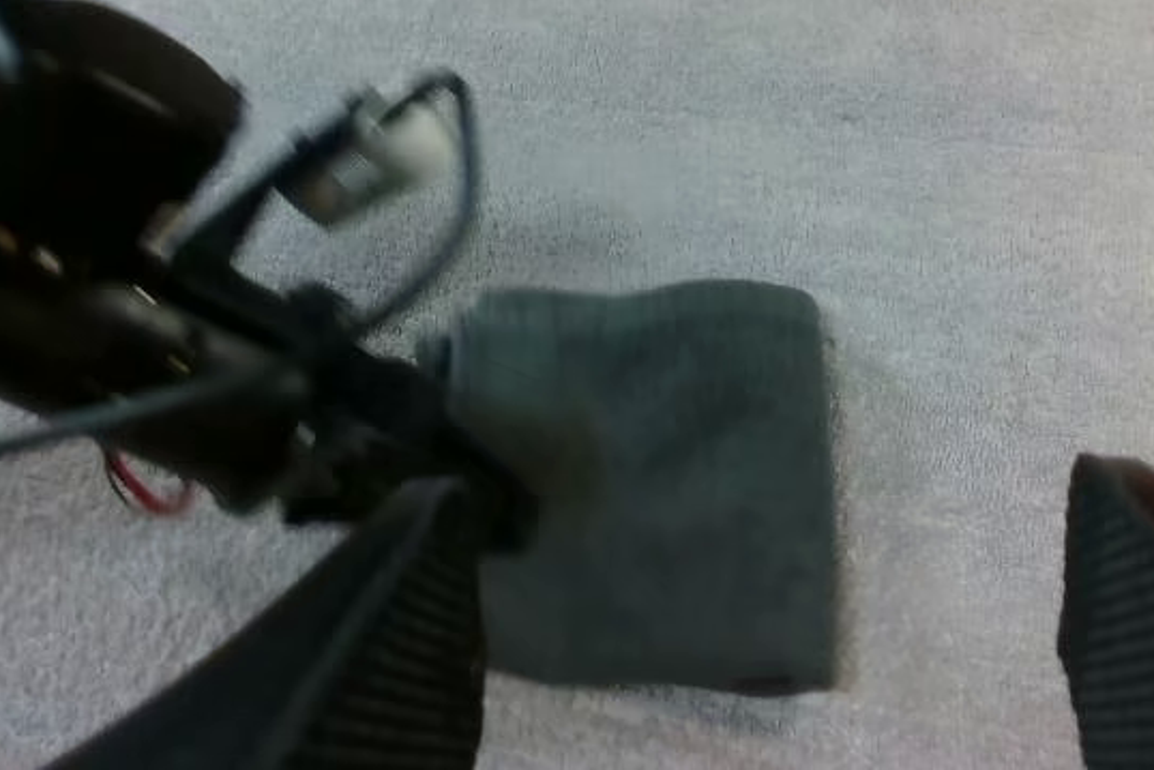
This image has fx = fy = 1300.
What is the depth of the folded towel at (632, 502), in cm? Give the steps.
True span ≈ 14.9 cm
Edge pixels: (622, 294), (642, 684)
Span in pixels = √((642 − 622)² + (684 − 294)²) = 391 px
Depth = focal length × true span / span in pixels = 1300 × 14.9 / 391 = 49.5 cm
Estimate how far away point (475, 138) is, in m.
0.552
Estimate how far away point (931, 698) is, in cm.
42.6
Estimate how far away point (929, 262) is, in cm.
50.8
